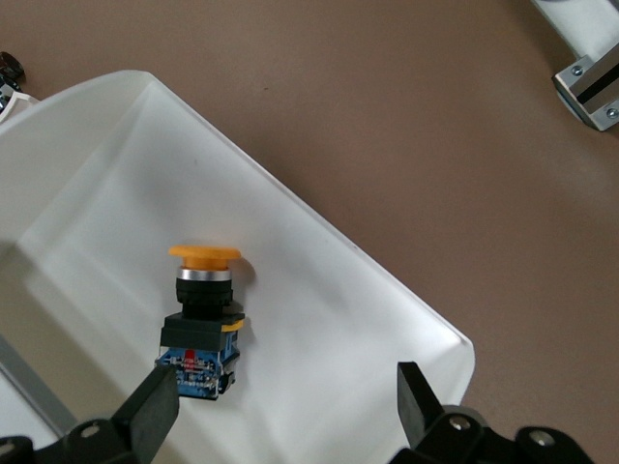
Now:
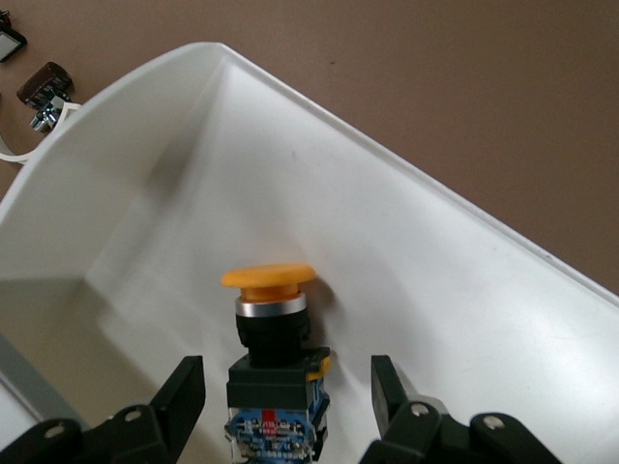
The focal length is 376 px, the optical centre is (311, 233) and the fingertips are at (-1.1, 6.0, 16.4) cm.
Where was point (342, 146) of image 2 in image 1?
[232, 160]
